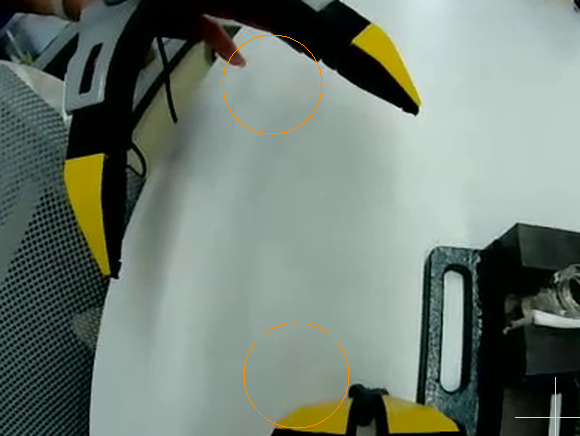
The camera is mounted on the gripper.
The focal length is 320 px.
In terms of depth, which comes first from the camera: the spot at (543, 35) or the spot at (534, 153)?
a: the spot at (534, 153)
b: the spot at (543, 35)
a

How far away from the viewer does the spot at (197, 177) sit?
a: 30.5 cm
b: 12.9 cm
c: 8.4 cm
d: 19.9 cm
d

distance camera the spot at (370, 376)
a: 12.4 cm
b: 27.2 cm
a

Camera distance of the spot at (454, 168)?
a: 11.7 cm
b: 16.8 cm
b

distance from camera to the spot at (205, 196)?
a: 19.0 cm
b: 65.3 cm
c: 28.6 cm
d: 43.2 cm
a

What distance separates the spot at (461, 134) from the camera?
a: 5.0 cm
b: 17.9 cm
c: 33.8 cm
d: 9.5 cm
b

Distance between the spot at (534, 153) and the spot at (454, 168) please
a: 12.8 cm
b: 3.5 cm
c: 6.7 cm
c

